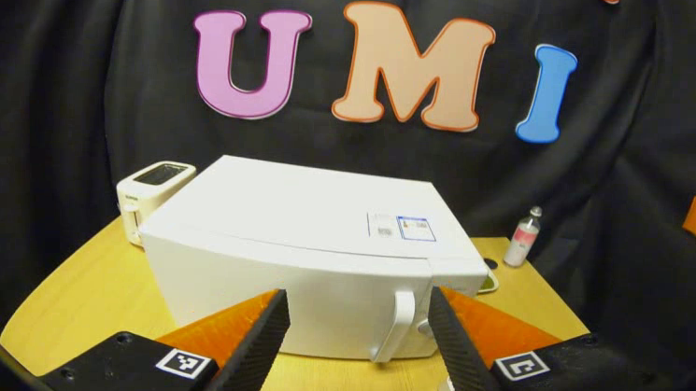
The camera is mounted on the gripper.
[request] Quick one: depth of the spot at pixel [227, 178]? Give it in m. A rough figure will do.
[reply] roughly 0.43 m
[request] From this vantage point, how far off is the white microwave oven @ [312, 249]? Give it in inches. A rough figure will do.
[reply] roughly 12 in
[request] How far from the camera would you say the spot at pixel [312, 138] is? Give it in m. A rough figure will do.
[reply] roughly 0.69 m
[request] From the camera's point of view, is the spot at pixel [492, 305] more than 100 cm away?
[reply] no
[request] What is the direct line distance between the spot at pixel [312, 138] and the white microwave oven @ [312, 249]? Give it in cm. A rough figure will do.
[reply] roughly 45 cm
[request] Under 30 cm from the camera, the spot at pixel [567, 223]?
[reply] no
